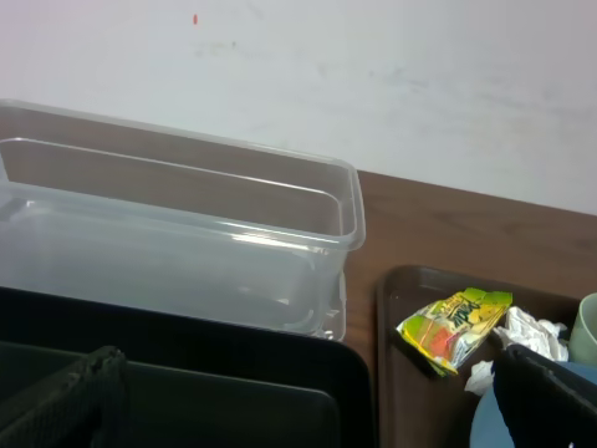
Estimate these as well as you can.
Prompt: What's the z-distance of point (289, 326) from the camera? Roughly is fine. Answer in a sentence.
Response: It's roughly 0.31 m from the lens.

Prompt: What's the z-distance of point (0, 112) from the camera? Roughly is fine. Answer in a sentence.
Response: It's roughly 0.34 m from the lens.

Prompt: What's the z-distance of point (19, 418) from the camera? Roughly is fine. Answer in a sentence.
Response: It's roughly 0.06 m from the lens.

Prompt: What's the z-distance of point (575, 366) from the camera? Roughly is fine. Answer in a sentence.
Response: It's roughly 0.27 m from the lens.

Prompt: What's the z-distance of point (85, 239) from the camera? Roughly is fine. Answer in a sentence.
Response: It's roughly 0.27 m from the lens.

Prompt: What's the z-distance of point (445, 377) from the camera? Roughly is fine. Answer in a sentence.
Response: It's roughly 0.30 m from the lens.

Prompt: What's the camera's distance to point (576, 270)? Roughly is fine. Tell me briefly.
Response: About 0.46 m from the camera.

